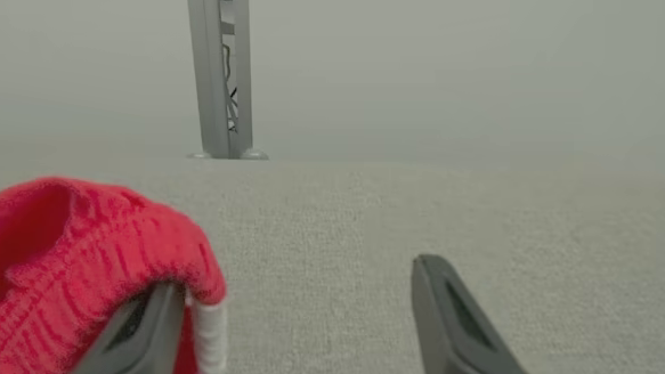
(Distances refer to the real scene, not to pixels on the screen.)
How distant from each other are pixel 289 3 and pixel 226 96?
0.136m

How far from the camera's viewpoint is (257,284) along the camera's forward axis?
285mm

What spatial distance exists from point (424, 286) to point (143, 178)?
32.9 cm

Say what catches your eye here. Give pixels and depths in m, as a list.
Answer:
- elastic waistband (108, 249): 0.093 m

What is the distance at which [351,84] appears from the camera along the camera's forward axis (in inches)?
27.74

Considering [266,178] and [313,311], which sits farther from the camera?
[266,178]

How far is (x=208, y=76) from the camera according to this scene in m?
0.691

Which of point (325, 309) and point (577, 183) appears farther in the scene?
point (577, 183)

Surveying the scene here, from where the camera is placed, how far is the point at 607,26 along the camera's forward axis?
2.207 ft

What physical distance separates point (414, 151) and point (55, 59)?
0.460 meters

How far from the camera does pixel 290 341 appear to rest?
25.1 centimetres

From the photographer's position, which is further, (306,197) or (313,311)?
(306,197)

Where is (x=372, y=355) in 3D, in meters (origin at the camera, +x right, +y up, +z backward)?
(0.017, -0.075, -0.248)

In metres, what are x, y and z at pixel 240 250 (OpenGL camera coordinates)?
(-0.052, -0.035, -0.311)

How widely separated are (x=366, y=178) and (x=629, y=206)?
0.182 meters

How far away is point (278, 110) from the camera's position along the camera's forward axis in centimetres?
71.9

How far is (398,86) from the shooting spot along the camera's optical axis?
2.311ft

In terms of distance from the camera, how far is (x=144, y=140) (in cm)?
71.5
